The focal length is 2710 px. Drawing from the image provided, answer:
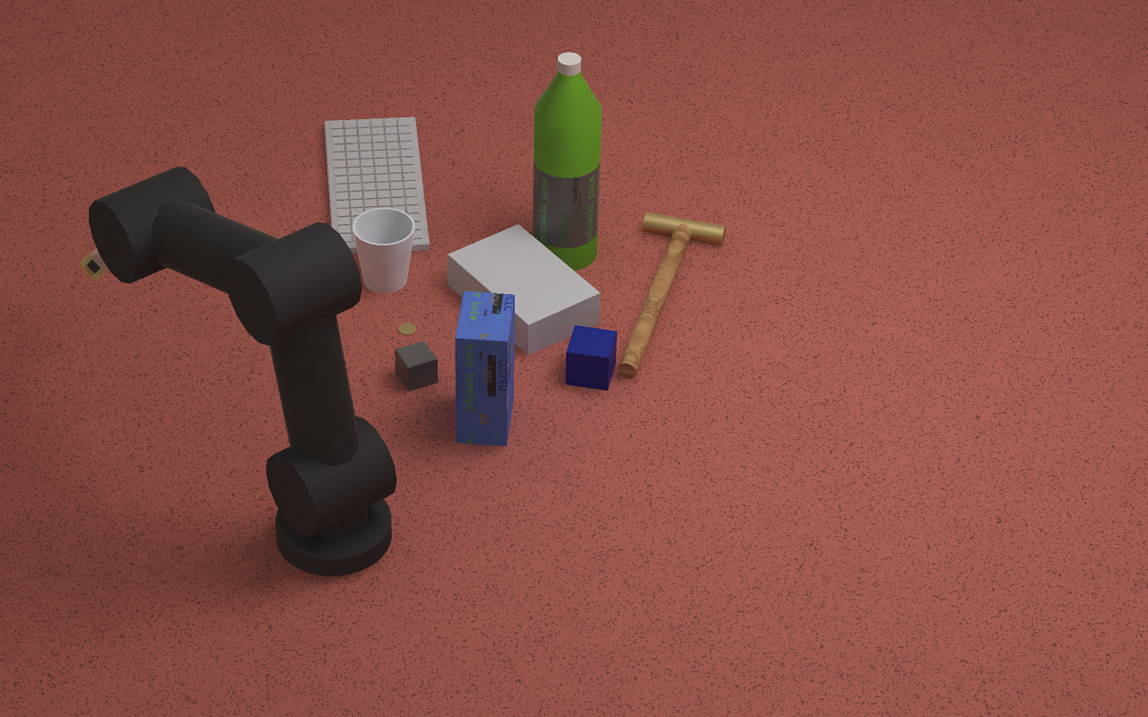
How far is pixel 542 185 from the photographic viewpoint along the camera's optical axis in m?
3.550

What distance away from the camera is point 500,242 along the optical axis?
3586 millimetres

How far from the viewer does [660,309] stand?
3.541 m

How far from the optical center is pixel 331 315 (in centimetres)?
302.9

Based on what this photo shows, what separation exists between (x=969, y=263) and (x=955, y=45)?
53.9 centimetres

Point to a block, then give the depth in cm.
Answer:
(591, 358), 340.7 cm

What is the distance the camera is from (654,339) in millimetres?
3519

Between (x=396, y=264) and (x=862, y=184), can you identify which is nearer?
(x=396, y=264)

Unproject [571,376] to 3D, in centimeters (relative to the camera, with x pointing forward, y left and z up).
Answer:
(343.3, 0.3, -2.3)

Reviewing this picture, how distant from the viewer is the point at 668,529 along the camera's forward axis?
324.2 centimetres

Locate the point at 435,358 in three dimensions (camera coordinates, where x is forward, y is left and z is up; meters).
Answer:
(3.416, 0.175, 0.001)

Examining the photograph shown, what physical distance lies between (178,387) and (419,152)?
1.898 ft

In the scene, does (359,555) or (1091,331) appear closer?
(359,555)

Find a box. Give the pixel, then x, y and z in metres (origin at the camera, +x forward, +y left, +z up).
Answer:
(532, 282), at (3.520, 0.054, 0.099)

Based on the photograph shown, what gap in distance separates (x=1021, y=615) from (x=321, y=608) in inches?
31.93

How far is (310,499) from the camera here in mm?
3086

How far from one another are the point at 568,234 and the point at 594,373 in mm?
247

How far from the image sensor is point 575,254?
3608mm

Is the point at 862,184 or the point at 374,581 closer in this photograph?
the point at 374,581
